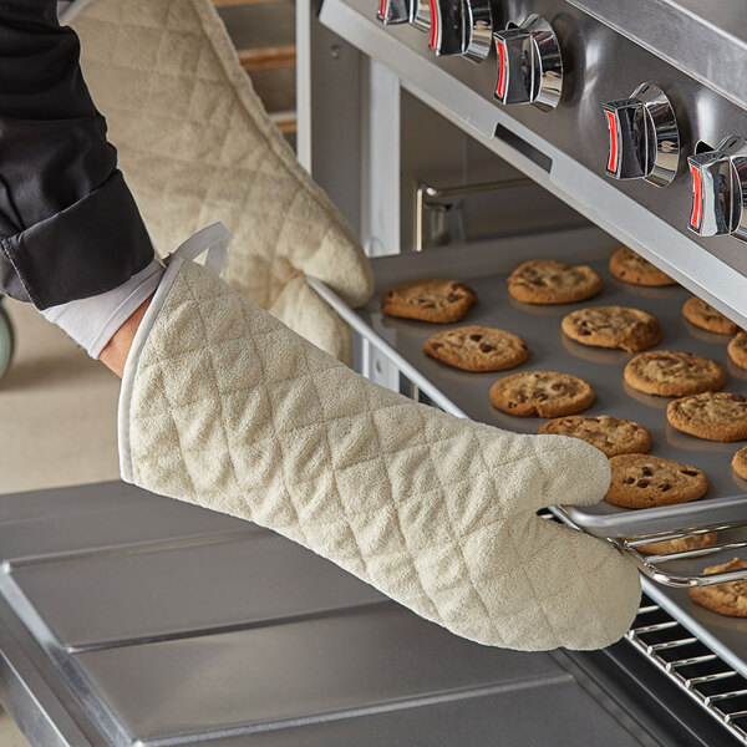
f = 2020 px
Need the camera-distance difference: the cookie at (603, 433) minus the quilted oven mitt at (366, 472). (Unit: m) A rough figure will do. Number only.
0.3
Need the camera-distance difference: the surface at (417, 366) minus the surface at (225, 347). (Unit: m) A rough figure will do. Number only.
0.4
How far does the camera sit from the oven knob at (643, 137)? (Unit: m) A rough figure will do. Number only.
1.3
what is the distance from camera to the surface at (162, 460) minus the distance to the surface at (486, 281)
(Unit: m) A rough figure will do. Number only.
-0.6
